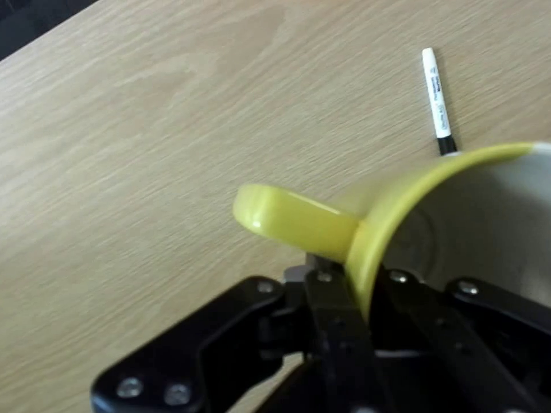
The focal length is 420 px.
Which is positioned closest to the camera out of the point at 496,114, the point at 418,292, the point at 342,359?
the point at 342,359

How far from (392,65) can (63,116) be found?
1.029 feet

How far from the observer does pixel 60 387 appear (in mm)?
482

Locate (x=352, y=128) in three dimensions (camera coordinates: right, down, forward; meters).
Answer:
(0.076, -0.077, 0.416)

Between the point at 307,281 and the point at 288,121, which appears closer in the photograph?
the point at 307,281

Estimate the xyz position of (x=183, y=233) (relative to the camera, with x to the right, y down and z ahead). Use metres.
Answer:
(-0.095, 0.028, 0.433)

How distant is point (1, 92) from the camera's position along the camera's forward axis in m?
0.380

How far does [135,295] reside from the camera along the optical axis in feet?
1.486

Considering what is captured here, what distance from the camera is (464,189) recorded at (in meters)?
0.183

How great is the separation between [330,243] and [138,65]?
31.9cm

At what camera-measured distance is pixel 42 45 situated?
37.3 centimetres

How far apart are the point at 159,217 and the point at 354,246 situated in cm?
32.4

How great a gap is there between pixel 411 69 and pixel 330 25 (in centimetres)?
8.8

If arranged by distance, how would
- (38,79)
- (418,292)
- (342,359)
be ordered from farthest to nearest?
(38,79), (418,292), (342,359)

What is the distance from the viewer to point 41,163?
40.1 centimetres

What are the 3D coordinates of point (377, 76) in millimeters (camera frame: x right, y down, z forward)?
(97, -124, 405)

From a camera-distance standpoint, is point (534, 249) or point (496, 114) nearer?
point (534, 249)

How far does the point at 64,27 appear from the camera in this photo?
37.0cm

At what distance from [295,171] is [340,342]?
1.112ft

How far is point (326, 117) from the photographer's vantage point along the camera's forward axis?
0.411m

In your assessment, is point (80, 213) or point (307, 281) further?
point (80, 213)

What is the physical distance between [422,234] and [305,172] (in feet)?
0.689

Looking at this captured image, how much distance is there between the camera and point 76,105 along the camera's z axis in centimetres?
38.9
